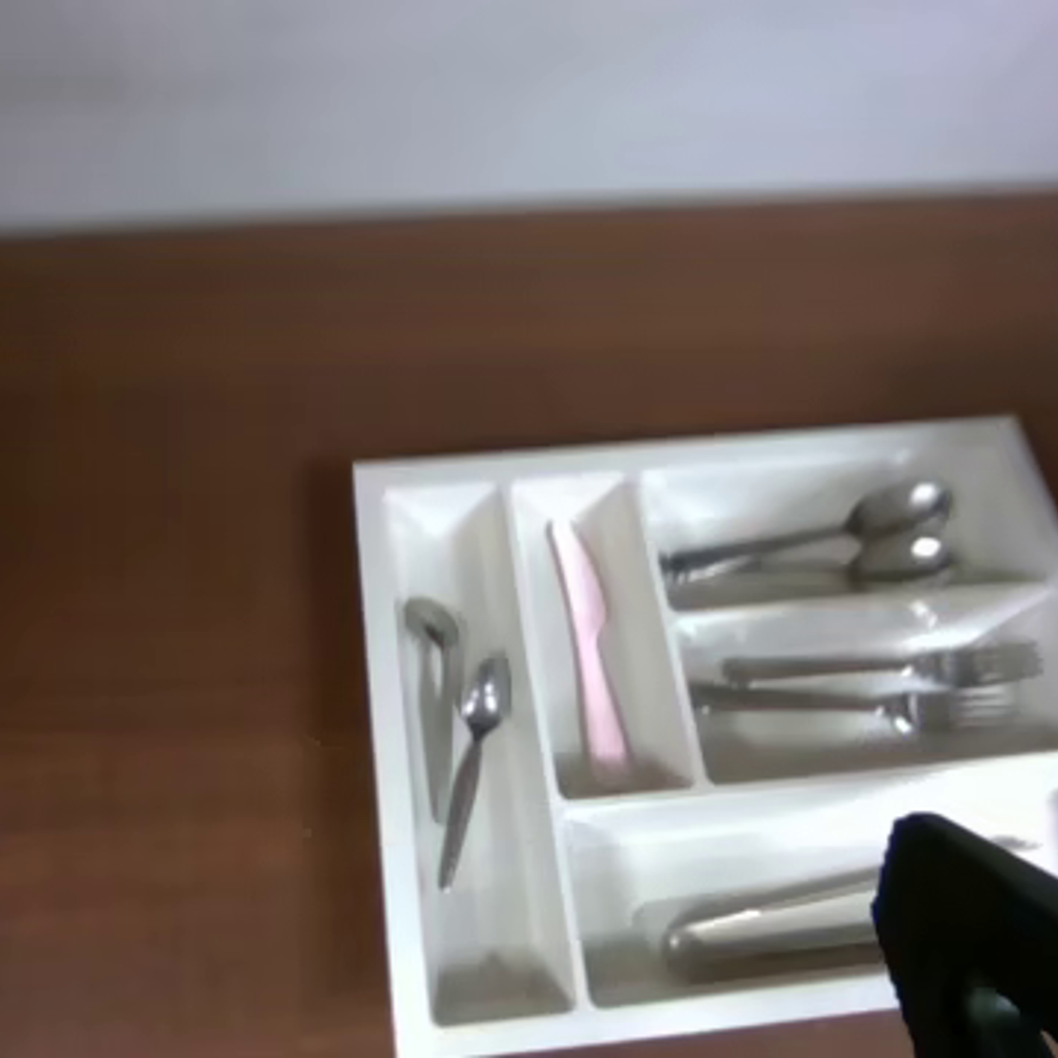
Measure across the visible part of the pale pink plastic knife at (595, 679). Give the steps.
Real span ≈ 16.8 cm
Endpoints: (569, 521), (613, 779)
Span in the image = √((613 − 569)² + (779 − 521)²) = 262 px
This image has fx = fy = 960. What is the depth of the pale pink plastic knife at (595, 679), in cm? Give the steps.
Distance from the camera = focal length × real span / span in the image = 960 × 16.8 / 262 = 61.6 cm
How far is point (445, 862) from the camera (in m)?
0.532
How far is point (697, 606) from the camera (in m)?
0.608
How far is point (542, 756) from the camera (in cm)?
52.2
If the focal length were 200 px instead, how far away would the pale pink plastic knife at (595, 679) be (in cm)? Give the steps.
Distance from the camera = focal length × real span / span in the image = 200 × 16.8 / 262 = 12.8 cm
